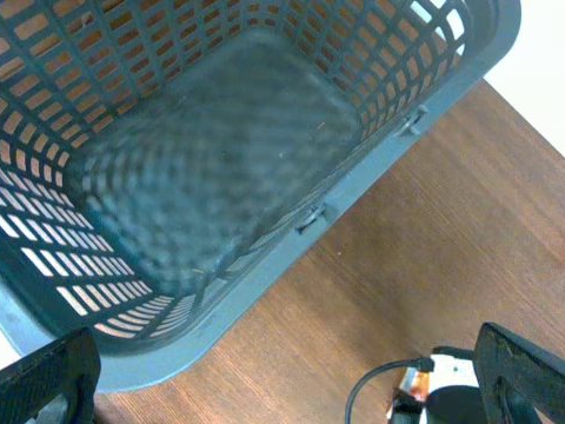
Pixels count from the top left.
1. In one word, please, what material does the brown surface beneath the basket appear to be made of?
Wood
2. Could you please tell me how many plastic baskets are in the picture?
There is one plastic basket.
3. Where along the depth axis is the grey basket at [206, 177], counting from the camera? A rough figure will do. Answer in a sentence.
I'd estimate 50 centimeters.
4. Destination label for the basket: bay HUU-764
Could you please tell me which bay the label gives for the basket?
Bay HUU-764
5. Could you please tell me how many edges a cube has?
Twelve edges
6. From point [114, 197], how far is point [376, 290]? A rough figure will do. Answer in a sentence.
It comes to 36 centimeters.
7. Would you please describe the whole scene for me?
An empty blue-grey plastic laundry basket with slotted sides rests on a brown wood-look surface. Black gripper parts show at the lower left and lower right edges, and a black cable curves near the bottom beside a partly hidden white and orange item.
